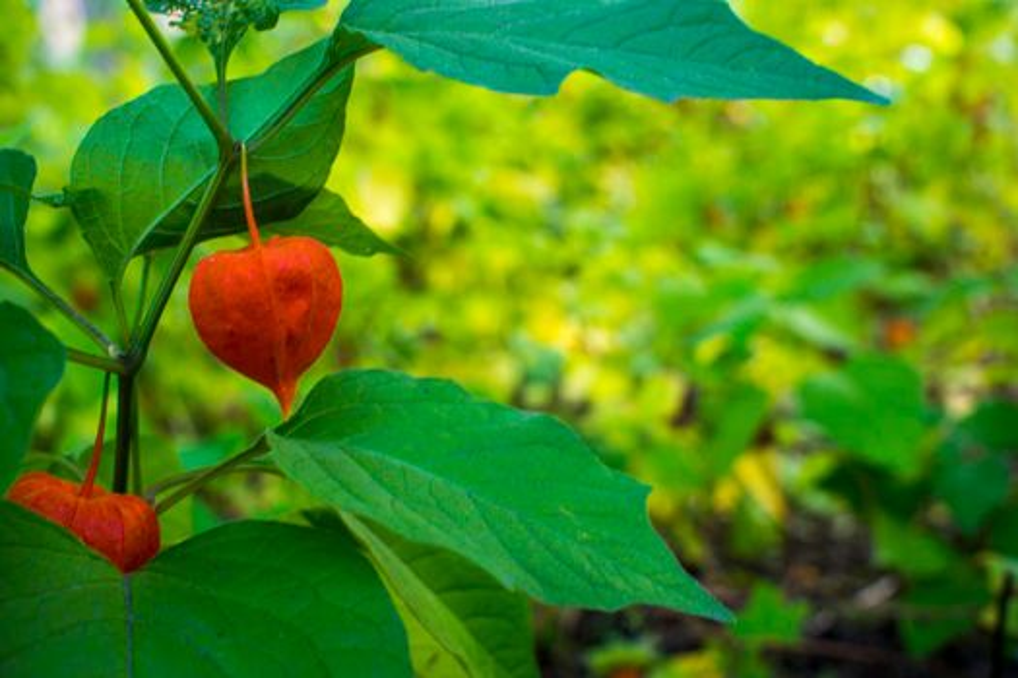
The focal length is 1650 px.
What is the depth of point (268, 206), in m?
0.508
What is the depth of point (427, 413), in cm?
47.2
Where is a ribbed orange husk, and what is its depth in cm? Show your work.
Location: (268, 308)
Opposite edges: (249, 376), (289, 237)
Size in the image = sqrt((289 - 249)^2 + (376 - 237)^2) = 145 px
Real size: about 4.2 cm
Distance from the camera = focal length * real size / size in the image = 1650 * 4.2 / 145 = 47.8 cm
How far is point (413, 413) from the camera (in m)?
0.473
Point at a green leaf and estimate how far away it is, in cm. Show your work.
Location: (483, 491)
Opposite edges: (301, 409), (728, 615)
Size in the image = sqrt((728 - 301)^2 + (615 - 409)^2) = 474 px
Real size: about 12.9 cm
Distance from the camera = focal length * real size / size in the image = 1650 * 12.9 / 474 = 44.9 cm
